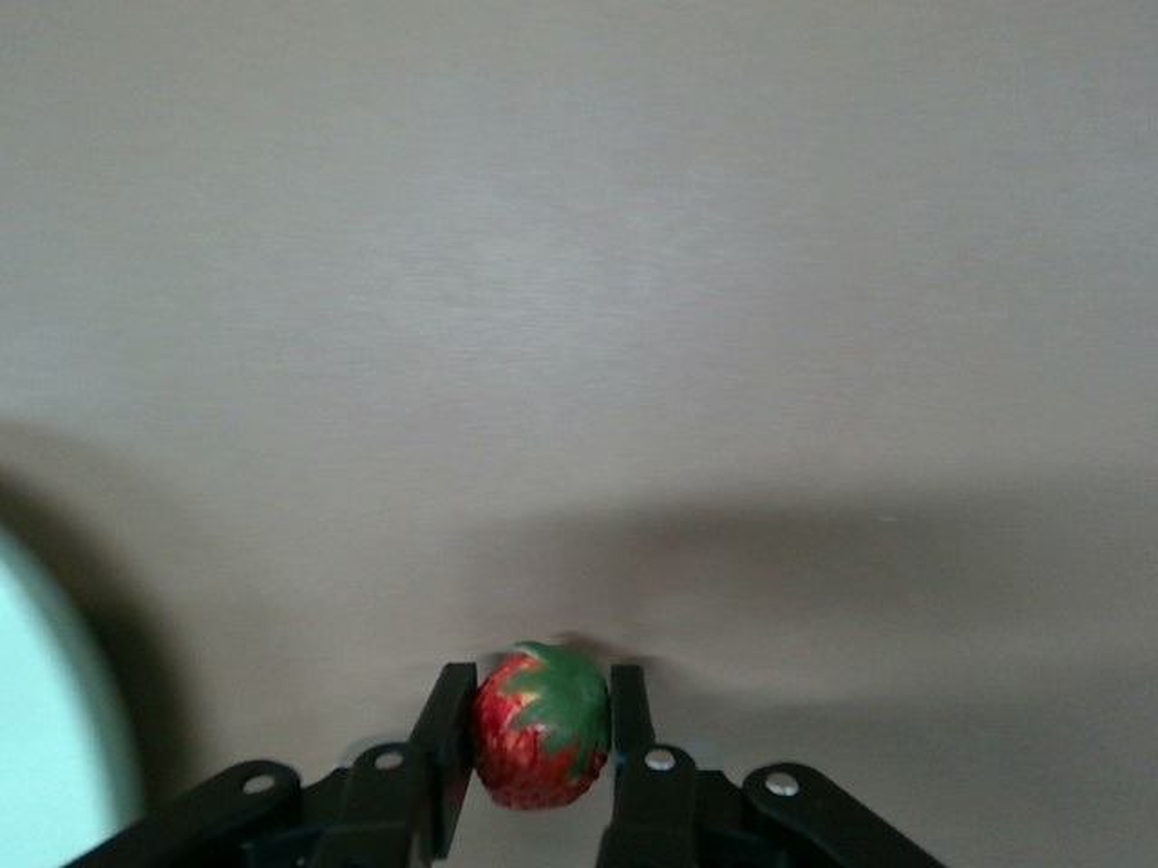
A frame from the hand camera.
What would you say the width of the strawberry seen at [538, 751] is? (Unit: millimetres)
27mm

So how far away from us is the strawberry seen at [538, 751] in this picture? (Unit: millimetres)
130mm

